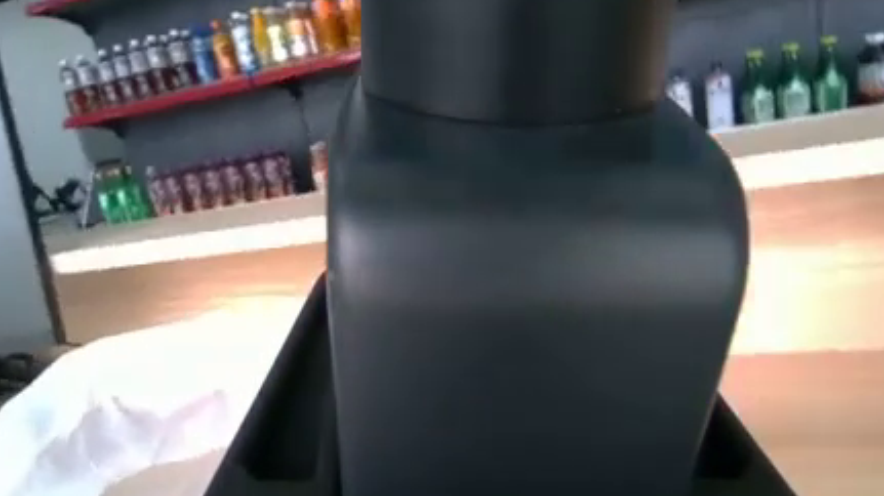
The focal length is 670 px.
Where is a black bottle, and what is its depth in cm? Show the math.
Pixel: (538, 255)
Endpoints: (331, 265), (745, 265)
Size in the image = 745 − 331 = 414 px
Real size ≈ 3.5 cm
Depth = focal length × real size / size in the image = 670 × 3.5 / 414 = 5.7 cm
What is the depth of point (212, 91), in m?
2.374
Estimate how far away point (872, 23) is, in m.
1.840
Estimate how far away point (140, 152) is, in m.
2.671
